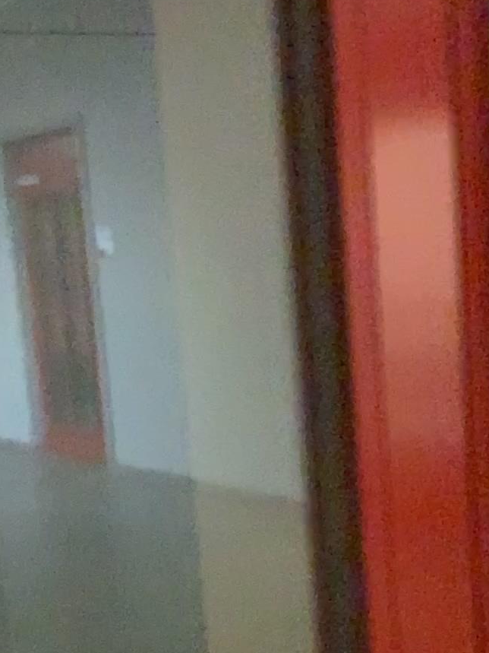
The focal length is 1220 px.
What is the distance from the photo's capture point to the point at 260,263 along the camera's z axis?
1.31 m

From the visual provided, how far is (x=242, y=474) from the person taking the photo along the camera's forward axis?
1.35 metres

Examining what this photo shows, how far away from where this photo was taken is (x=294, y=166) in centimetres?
78

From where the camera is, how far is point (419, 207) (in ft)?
2.50

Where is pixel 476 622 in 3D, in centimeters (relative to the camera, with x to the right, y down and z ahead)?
(15, 19, 79)

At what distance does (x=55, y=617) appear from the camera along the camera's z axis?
3.59 metres

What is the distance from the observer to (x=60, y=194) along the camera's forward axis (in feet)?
11.8

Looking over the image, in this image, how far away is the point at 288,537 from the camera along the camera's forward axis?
51.2 inches

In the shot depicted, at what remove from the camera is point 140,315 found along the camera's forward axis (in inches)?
148

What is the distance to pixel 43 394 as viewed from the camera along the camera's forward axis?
11.7 feet
